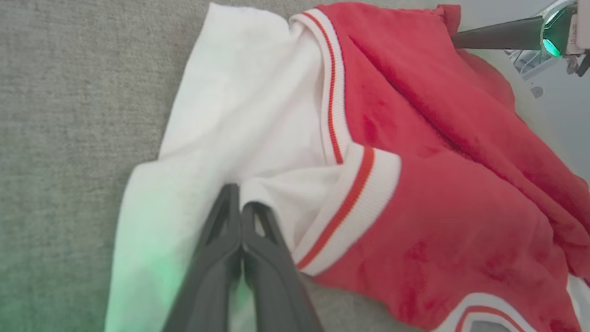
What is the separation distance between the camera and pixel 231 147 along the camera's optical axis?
10.1cm

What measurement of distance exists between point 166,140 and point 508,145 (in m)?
0.223

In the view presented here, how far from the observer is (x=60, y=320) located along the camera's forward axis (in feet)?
0.221

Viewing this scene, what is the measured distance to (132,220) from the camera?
0.264 ft

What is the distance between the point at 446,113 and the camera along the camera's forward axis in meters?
0.199

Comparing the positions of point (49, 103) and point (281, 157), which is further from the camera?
point (281, 157)

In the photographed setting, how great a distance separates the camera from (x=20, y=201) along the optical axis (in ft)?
0.223

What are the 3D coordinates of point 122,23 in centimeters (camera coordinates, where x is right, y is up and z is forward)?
(-5.6, 4.7, 9.8)

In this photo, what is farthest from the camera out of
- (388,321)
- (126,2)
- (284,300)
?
(388,321)

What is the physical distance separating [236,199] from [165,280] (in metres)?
0.027

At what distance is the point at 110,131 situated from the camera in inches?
3.36

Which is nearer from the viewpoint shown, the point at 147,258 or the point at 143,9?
the point at 147,258

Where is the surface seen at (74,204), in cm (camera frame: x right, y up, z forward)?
(-5.4, -1.0, 7.5)

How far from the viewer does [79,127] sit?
80 mm

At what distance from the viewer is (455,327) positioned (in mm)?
160

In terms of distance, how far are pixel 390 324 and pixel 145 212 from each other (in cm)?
10.7

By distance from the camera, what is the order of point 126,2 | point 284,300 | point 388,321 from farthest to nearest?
point 388,321, point 126,2, point 284,300

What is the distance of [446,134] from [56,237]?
0.200 metres

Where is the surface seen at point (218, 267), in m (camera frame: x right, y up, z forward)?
(-0.016, -0.021, 0.069)

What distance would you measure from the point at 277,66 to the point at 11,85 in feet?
0.288

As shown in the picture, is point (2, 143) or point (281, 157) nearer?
point (2, 143)

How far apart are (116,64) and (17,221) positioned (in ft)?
0.170

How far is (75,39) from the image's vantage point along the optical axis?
0.086 meters
